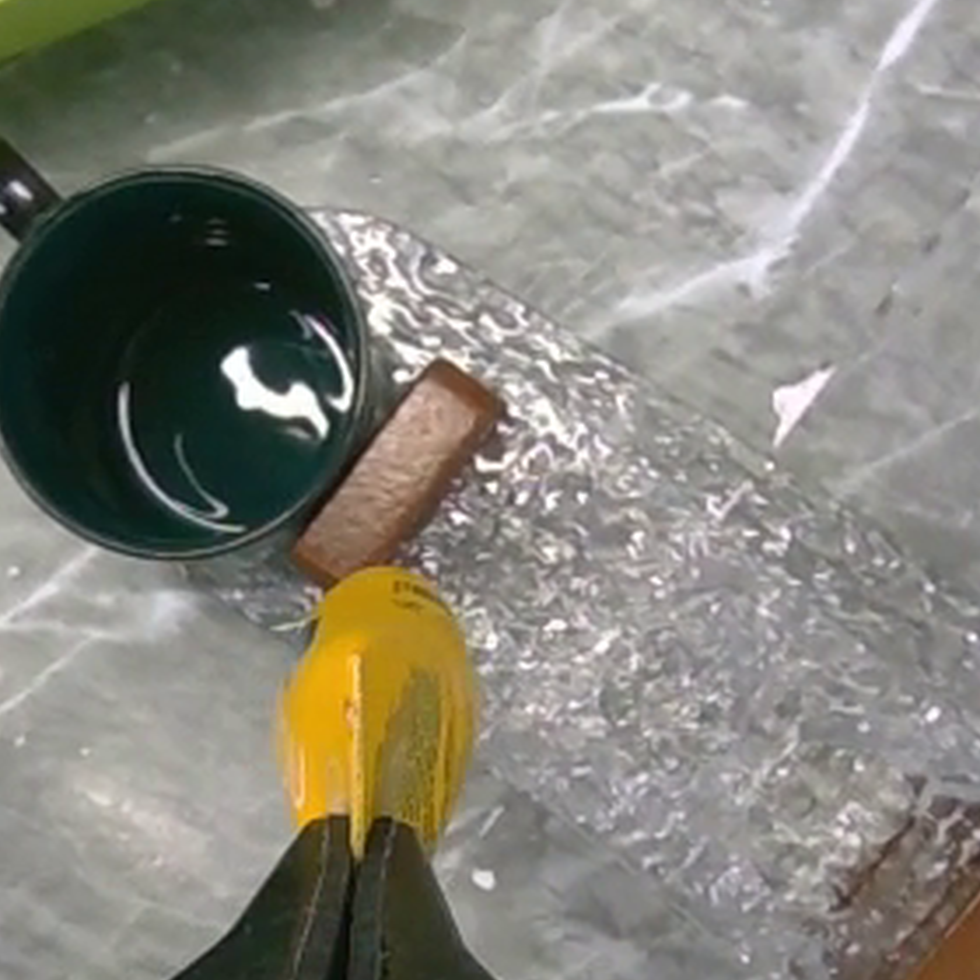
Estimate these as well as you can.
- the brown block at column 446, row 414 length estimate: 0.057 m
- distance from the dark green mug at column 176, row 362 to the brown block at column 446, row 414: 0.108 m
- more distant: the dark green mug at column 176, row 362 or the brown block at column 446, row 414: the dark green mug
- the brown block at column 446, row 414 breadth: 0.021 m
